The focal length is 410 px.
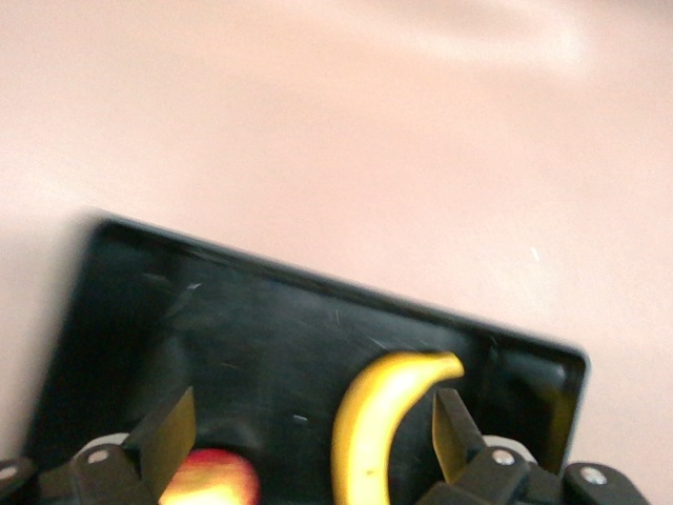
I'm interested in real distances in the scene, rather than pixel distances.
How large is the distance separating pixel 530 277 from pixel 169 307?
0.304 metres

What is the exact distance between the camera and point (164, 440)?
0.125 m

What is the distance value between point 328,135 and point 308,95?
0.121 feet

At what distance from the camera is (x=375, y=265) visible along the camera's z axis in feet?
1.121

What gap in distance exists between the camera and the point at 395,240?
1.129 ft

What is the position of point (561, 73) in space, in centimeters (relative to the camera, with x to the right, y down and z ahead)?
(20.1, -16.7, 36.7)

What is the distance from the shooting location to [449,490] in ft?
0.280

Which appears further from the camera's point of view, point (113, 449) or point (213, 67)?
point (213, 67)

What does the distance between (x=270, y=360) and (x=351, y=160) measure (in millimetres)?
177

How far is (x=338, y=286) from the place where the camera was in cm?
31.9

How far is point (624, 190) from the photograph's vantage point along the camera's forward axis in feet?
1.220

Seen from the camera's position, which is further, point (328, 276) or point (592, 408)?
point (592, 408)

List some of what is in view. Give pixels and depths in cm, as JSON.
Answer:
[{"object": "apple", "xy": [210, 480], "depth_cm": 26.8}]

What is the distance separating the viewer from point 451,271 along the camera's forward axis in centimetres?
35.0

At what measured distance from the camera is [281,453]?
1.070 feet

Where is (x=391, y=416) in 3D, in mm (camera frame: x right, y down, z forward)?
(40, 122, 312)

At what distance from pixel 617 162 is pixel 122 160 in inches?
16.94
